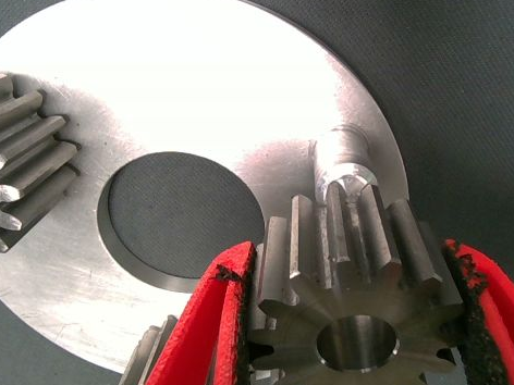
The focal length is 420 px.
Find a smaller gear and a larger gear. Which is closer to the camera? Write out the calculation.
Smaller gear: pixel (15, 173), depth ≈ 9.6 cm
Larger gear: pixel (356, 296), depth ≈ 7.3 cm
Depths: 7.3 < 9.6
Closer to the camera: larger gear
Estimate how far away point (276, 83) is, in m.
0.113
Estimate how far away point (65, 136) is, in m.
0.116
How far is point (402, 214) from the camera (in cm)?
8.7
